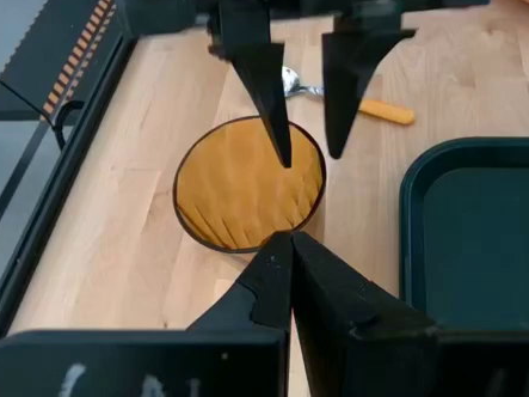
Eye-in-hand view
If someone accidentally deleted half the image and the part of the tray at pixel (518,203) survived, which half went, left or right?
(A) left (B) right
(A)
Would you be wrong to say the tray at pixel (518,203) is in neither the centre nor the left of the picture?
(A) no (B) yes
(A)
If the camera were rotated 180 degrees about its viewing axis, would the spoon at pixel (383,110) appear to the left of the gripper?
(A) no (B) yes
(B)
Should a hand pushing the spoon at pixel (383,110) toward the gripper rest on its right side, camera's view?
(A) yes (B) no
(A)
